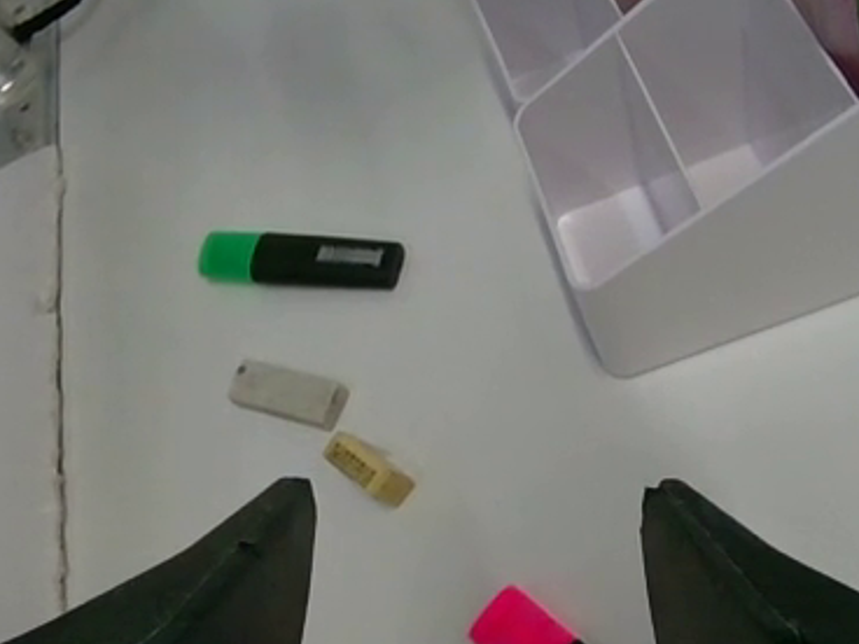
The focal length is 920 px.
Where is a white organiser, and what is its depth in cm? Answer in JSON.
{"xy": [731, 143], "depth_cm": 40.6}
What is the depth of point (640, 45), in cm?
35.1
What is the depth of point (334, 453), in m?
0.374
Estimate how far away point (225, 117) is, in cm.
52.1
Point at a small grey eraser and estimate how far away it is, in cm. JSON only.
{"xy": [274, 390], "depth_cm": 41.4}
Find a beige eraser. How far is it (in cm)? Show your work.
Pixel: (362, 460)
Edge pixels: (332, 439), (407, 498)
Size in the image = sqrt((407 - 332)^2 + (498 - 439)^2) = 95 px
True size: about 3.9 cm
Distance = focal length * true size / size in the image = 920 * 3.9 / 95 = 37.8 cm
